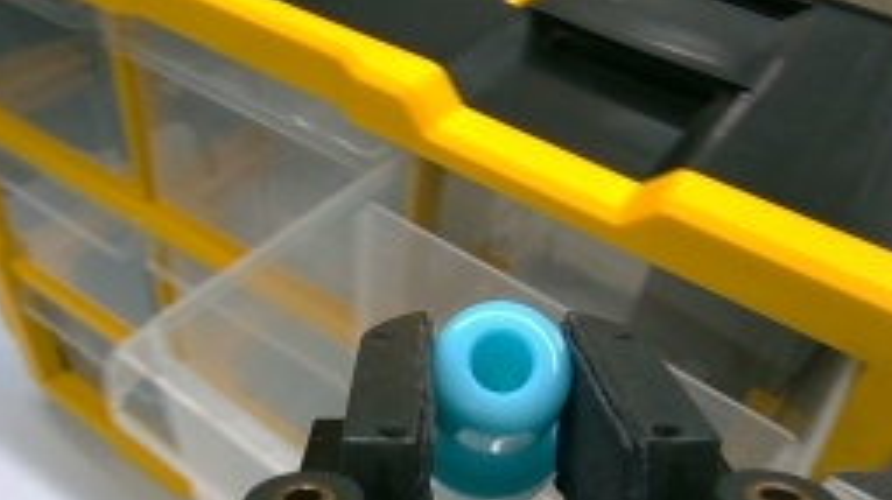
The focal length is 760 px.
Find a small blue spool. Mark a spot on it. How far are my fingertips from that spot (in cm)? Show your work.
Where the fingertips would meet: at (491, 390), depth ≈ 11.2 cm
Small blue spool: at (501, 368), depth ≈ 9.7 cm
Forward = object depth - fingertip depth = 9.7 - 11.2 = -1.5 cm
Right of the fingertips ≈ 0.0 cm
Down from the fingertips ≈ -0.4 cm
Straight-line distance = √(forward² + right² + down²) = √((-1.5)² + 0.0² + (-0.4)²) = 1.6 cm
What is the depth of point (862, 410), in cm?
16.4
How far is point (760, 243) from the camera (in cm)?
15.9
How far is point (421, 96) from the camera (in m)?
0.189
